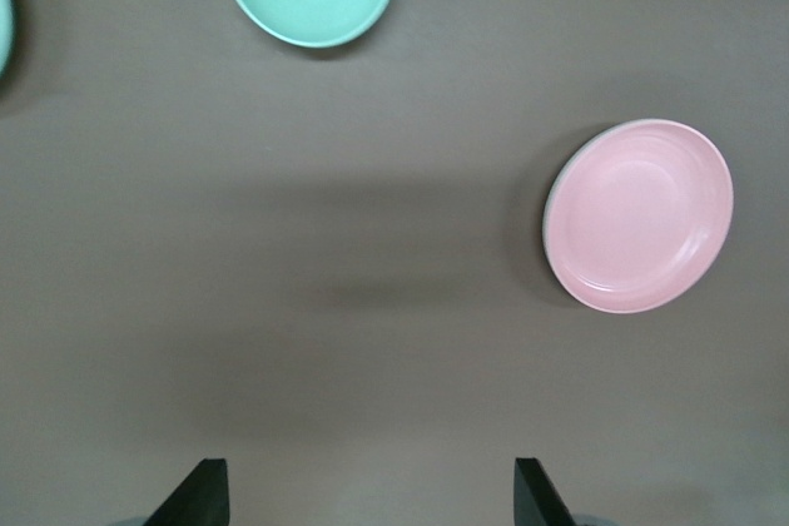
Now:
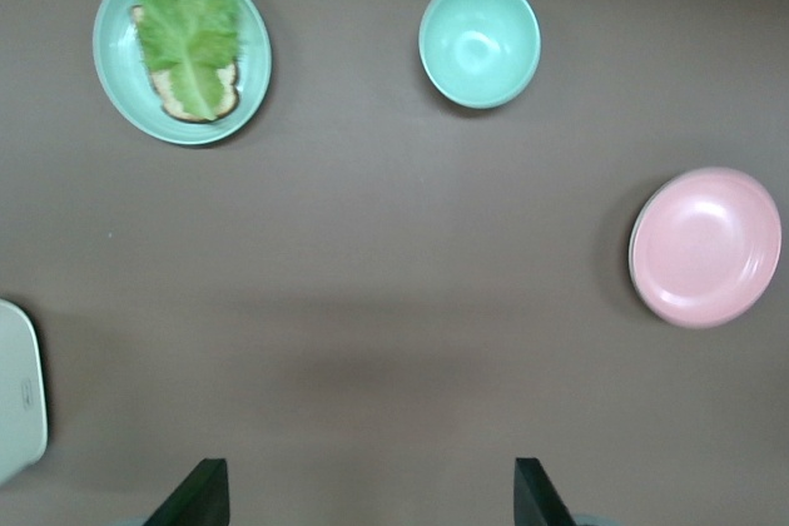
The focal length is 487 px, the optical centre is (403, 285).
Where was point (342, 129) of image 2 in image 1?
[149, 86]
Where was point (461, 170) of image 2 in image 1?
[320, 134]
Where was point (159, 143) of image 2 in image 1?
out of view
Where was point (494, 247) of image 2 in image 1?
[373, 231]
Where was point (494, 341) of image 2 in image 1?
[385, 342]
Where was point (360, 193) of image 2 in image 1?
[188, 172]
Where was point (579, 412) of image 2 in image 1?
[492, 412]
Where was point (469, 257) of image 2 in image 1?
[342, 245]
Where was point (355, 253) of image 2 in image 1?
[195, 249]
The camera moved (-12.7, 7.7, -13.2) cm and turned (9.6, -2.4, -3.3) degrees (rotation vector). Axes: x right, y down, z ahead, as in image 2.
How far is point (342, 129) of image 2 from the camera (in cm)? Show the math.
Match in image 1: (149, 86)
Lens distortion: small
With the camera's turn undone = (149, 86) rotated by (-9.6, 2.4, 3.3) degrees = (196, 166)
Parallax in x = 196 - 342 = -146 px
Pixels from centre = 196 - 403 = -207 px
Depth = (focal length * move right - pixels from centre * move ahead) / parallax = (487 * (-12.7) - (-207) * (-13.2)) / (-146) = (-6184.9 - 2732.4) / (-146) = -8917.3 / (-146) = 61.1 cm
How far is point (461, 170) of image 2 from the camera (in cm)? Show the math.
Match in image 1: (320, 134)
Lens distortion: small
With the camera's turn undone = (320, 134) rotated by (-9.6, 2.4, 3.3) degrees = (350, 217)
Parallax in x = 350 - 461 = -111 px
Pixels from centre = 350 - 403 = -53 px
Depth = (focal length * move right - pixels from centre * move ahead) / parallax = (487 * (-12.7) - (-53) * (-13.2)) / (-111) = (-6184.9 - 699.6) / (-111) = -6884.5 / (-111) = 62.0 cm
